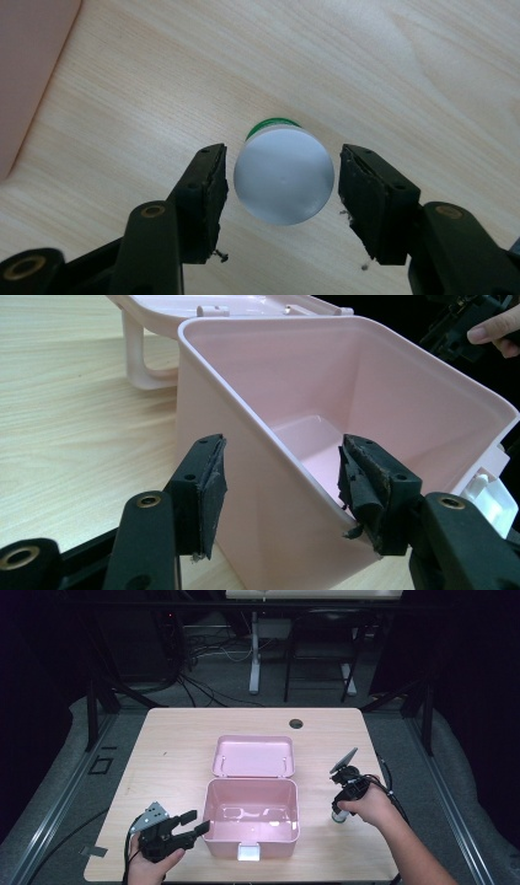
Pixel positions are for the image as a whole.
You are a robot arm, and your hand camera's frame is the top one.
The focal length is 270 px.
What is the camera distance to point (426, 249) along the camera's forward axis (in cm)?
6.2

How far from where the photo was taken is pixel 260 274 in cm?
17.5

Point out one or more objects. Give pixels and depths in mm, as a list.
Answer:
- bottle (285,176): 87 mm

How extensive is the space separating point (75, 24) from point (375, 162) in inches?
6.67

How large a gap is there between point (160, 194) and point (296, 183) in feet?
0.358

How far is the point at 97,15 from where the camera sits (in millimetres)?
146

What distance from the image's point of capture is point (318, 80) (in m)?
0.152

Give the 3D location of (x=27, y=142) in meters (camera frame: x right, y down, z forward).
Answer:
(-0.141, -0.002, 0.160)

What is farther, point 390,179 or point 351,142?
point 351,142

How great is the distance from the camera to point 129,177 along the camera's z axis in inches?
6.45

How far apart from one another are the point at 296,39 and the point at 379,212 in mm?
108

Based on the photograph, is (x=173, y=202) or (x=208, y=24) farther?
(x=208, y=24)

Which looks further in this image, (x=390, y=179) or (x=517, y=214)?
(x=517, y=214)

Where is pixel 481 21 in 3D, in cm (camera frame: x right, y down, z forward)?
(12.1, -6.8, 14.4)

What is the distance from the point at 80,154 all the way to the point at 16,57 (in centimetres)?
6.0

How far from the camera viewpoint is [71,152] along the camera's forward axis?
0.529ft

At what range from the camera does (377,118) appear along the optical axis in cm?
15.5

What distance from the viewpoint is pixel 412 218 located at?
7.0 cm
